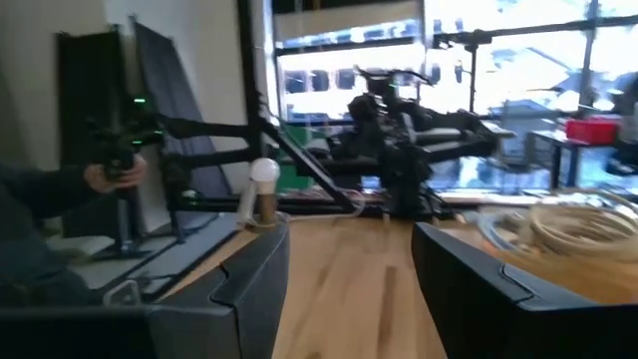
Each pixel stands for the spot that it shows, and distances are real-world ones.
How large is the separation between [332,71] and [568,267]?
10.977 feet

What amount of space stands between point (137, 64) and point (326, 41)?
184.5 cm

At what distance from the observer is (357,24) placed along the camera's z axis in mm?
3304

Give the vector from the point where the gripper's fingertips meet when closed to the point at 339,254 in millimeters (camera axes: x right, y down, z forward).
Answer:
(14, 114, 467)

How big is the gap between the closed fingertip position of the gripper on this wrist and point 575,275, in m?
0.419

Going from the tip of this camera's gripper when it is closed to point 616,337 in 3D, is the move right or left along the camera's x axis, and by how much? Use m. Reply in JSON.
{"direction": "right", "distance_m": 0.026}

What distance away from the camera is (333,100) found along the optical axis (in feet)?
11.593

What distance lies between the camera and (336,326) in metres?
0.391

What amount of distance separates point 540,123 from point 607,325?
3575mm

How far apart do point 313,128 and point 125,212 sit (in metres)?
2.008

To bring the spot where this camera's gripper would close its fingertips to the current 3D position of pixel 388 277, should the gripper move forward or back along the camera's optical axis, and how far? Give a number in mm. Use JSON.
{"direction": "forward", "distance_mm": 385}

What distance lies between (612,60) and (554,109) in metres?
0.588

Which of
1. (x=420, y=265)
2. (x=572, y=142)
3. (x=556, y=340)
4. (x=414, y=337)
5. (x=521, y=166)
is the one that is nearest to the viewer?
(x=556, y=340)

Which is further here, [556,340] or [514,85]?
[514,85]

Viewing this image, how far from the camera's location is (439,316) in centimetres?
8.7

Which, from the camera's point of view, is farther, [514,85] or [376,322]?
[514,85]

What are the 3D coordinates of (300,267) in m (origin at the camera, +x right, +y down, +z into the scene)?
(-0.041, 0.145, 0.538)

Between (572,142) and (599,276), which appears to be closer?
(599,276)

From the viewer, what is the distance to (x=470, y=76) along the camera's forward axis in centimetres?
137.8

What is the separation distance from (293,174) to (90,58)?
2212 mm

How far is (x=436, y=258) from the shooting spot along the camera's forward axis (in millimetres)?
87

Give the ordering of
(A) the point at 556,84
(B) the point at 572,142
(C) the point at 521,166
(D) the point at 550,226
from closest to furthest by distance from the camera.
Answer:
1. (D) the point at 550,226
2. (B) the point at 572,142
3. (C) the point at 521,166
4. (A) the point at 556,84

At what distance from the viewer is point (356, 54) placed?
11.153 feet

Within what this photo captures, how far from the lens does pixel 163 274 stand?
1.694 ft

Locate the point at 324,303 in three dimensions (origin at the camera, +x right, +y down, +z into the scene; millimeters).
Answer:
(-1, 167, 437)

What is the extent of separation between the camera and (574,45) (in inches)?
115.62

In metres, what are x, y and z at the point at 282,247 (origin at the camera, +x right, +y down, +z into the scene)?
(-0.012, 0.019, 0.091)
